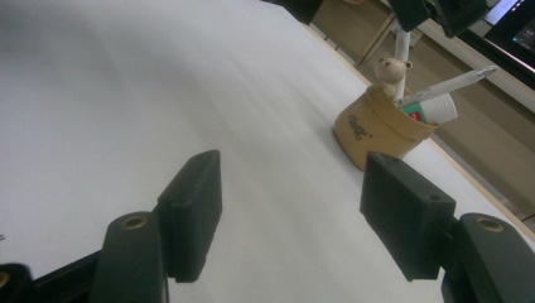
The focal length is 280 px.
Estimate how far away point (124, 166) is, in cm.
17.7
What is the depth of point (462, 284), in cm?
6.1
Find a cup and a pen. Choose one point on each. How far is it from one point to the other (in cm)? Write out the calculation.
Cup: pixel (374, 128), depth ≈ 27.1 cm
Pen: pixel (468, 78), depth ≈ 25.3 cm
Difference in the image plane ≈ 9.3 cm
Depth difference = 27.1 - 25.3 = 1.8 cm
Total distance = √(difference in the image plane² + depth difference²) = √(9.3² + 1.8²) = 9.5 cm
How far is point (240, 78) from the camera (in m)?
0.318
